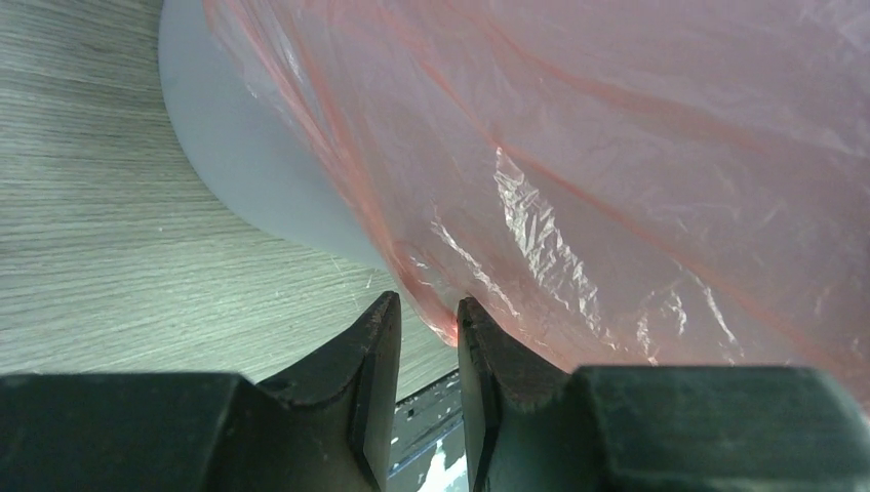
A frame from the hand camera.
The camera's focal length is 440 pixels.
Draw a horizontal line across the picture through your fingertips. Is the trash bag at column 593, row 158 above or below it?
above
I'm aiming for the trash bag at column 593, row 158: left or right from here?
right
